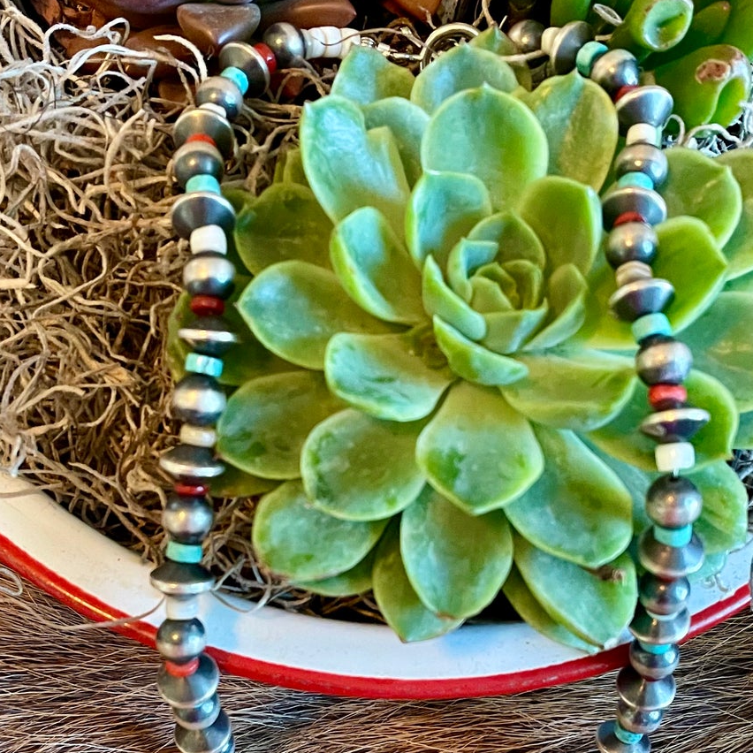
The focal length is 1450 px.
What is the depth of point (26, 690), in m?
0.31
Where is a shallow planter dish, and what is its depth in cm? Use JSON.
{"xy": [368, 642], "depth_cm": 27.0}
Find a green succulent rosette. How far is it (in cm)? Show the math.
Pixel: (490, 346)
Opposite edges: (294, 581), (678, 149)
Size in pixels = √((678 - 294)² + (581 - 149)²) = 578 px
Real size ≈ 10.0 cm
Distance from the camera = focal length · real size / size in pixels = 1450 · 10.0 / 578 = 25.1 cm
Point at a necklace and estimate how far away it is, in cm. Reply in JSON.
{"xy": [656, 542], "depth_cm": 24.9}
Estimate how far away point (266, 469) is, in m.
0.25
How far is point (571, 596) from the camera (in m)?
0.25
